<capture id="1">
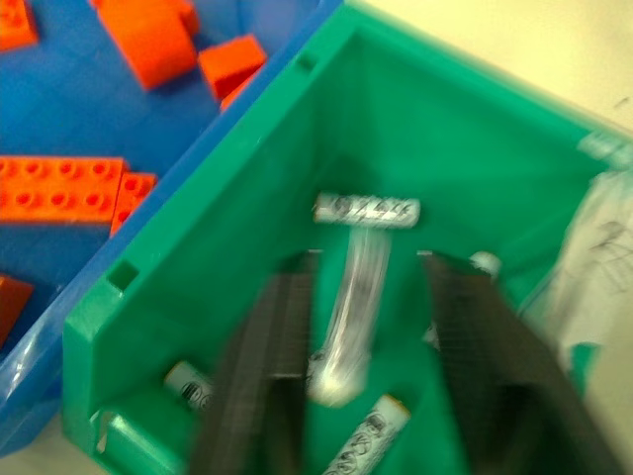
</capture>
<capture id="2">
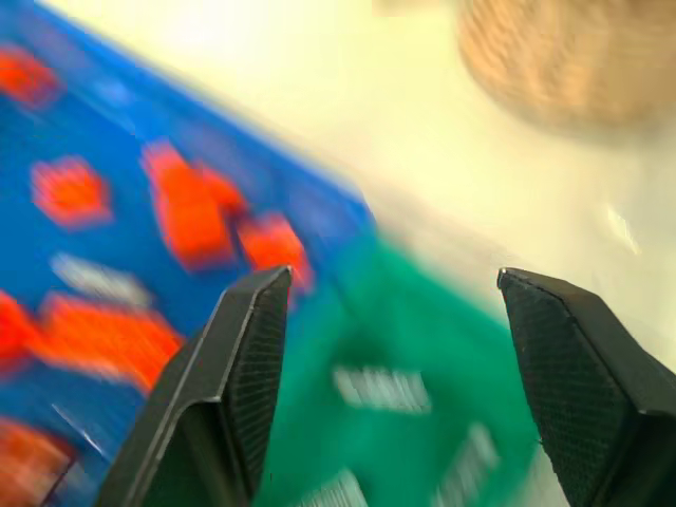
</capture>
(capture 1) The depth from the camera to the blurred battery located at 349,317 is 173 mm.
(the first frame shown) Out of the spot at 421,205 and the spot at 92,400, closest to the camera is the spot at 92,400.
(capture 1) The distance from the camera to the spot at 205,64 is 201 mm.
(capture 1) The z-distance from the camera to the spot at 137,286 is 102 mm.
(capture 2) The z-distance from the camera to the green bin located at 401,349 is 201 mm.
